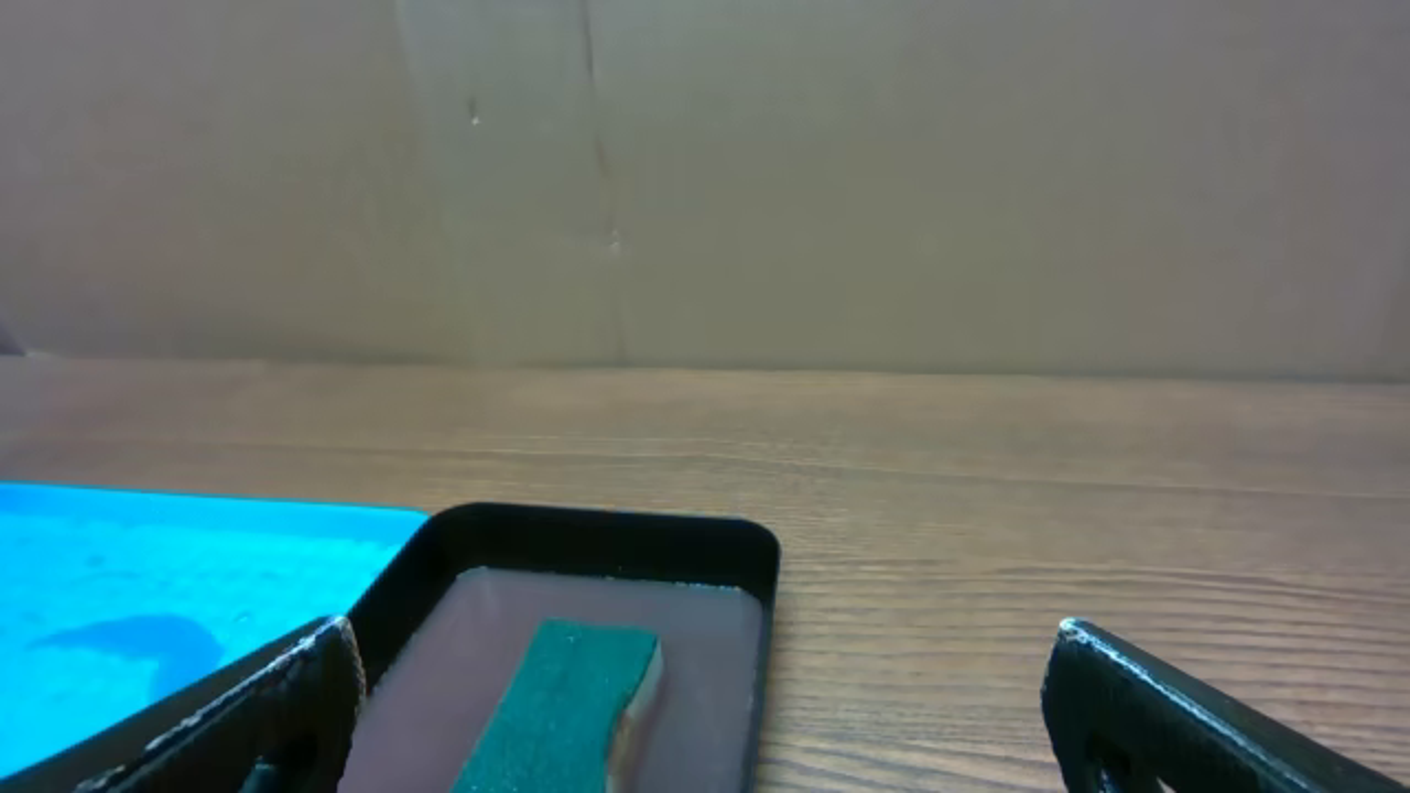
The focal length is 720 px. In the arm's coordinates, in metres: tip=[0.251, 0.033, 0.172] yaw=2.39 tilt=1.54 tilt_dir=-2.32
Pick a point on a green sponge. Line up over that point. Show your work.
Green sponge: at (556, 741)
Where the gripper would land: below the picture
Gap right in the picture ≈ -0.059 m
Gap up in the picture ≈ 0.106 m
Picture right, in the arm's axes = (cos(yaw), sin(yaw)) = (cos(2.39), sin(2.39)) = (-0.731, 0.683)
Picture up, in the arm's axes = (-sin(yaw), cos(yaw)) = (-0.683, -0.731)
Move = gap right × picture right + gap up × picture up = -0.059 × (-0.731, 0.683) + 0.106 × (-0.683, -0.731) = (-0.029, -0.118) m
Target = tip + move = (0.251, 0.033) + (-0.029, -0.118) = (0.222, -0.085) m
Distance to move = √((-0.029)² + (-0.118)²) = 0.122 m
Lined up to begin with (within 0.02 m)? 0.122 ≥ 0.02, so no
